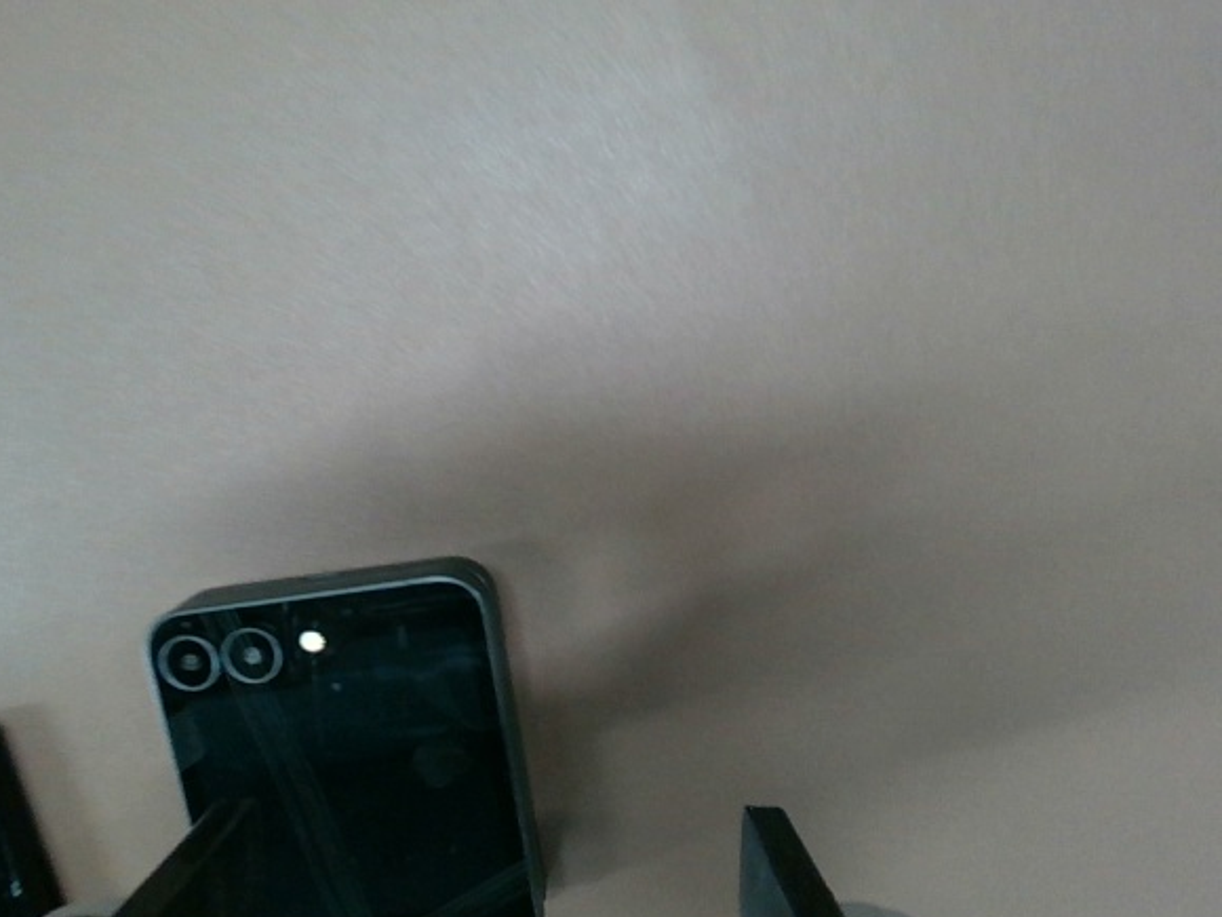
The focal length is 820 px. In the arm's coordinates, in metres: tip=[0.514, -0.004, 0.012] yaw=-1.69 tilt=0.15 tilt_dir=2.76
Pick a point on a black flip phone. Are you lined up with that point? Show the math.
Black flip phone: pixel (344, 700)
Spot straight below the gripper: (504, 813)
Offset right in the picture: about -0.031 m
Offset up in the picture: about 0.024 m
Picture right, in the arm's axes = (cos(yaw), sin(yaw)) = (cos(-1.69), sin(-1.69)) = (-0.119, -0.993)
Picture up, in the arm's axes = (-sin(yaw), cos(yaw)) = (0.993, -0.119)
Move = offset right * picture right + offset up * picture up = -0.031 * (-0.119, -0.993) + 0.024 * (0.993, -0.119) = (0.028, 0.028) m
Goal = tip + move = (0.514, -0.004) + (0.028, 0.028) = (0.542, 0.024) m
Length of the move = sqrt(0.028^2 + 0.028^2) = 0.040 m
Lined up (within 0.02 m)? 0.040 >= 0.02, so no
